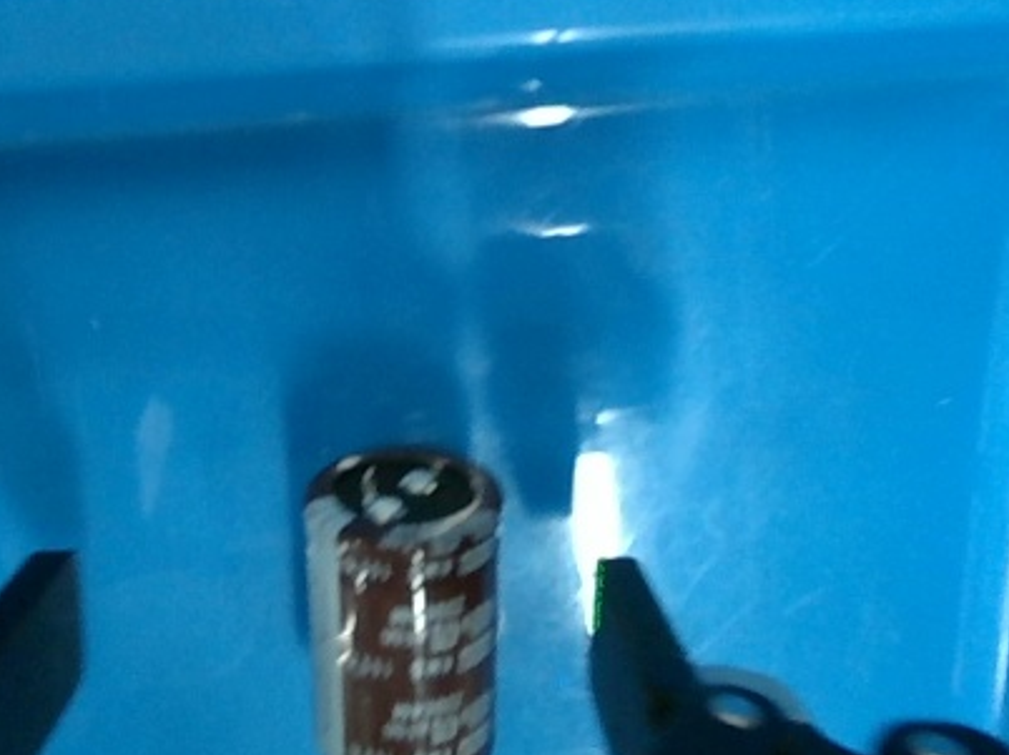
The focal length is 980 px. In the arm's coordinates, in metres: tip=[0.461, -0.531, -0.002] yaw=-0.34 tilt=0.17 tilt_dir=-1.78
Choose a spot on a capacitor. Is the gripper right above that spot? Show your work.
Capacitor: at (400, 520)
Going straight down, the gripper lands at: (333, 621)
Error right in the picture ≈ 0.012 m
Error up in the picture ≈ 0.029 m
Picture right, in the arm's axes = (cos(yaw), sin(yaw)) = (cos(-0.34), sin(-0.34)) = (0.943, -0.333)
Picture up, in the arm's axes = (-sin(yaw), cos(yaw)) = (0.333, 0.943)
Move = error right × picture right + error up × picture up = 0.012 × (0.943, -0.333) + 0.029 × (0.333, 0.943) = (0.021, 0.023) m
Target = tip + move = (0.461, -0.531) + (0.021, 0.023) = (0.482, -0.508) m
Length of the move = √(0.021² + 0.023²) = 0.031 m
Lined up (within 0.02 m)? 0.031 ≥ 0.02, so no
